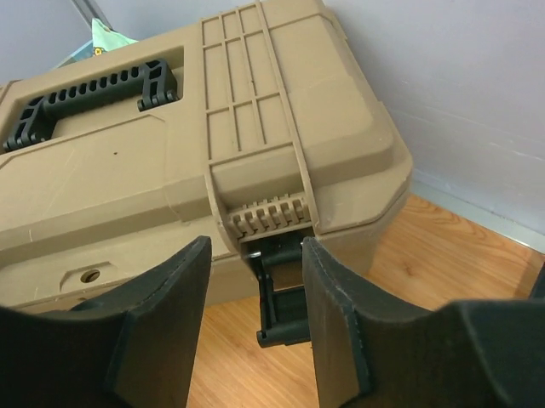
[request] Where does the black latch at pixel <284, 316> sit laterally compared with the fingertips? Use a full sentence.
[reply] The horizontal offset in the image from the tool tip to the black latch at pixel <284, 316> is 0.6 in to the right.
[request] Work out how far the black latch at pixel <284, 316> is from the camera's viewpoint. Use a full sentence.
[reply] Seen from the camera, the black latch at pixel <284, 316> lies at a depth of 8.5 in.
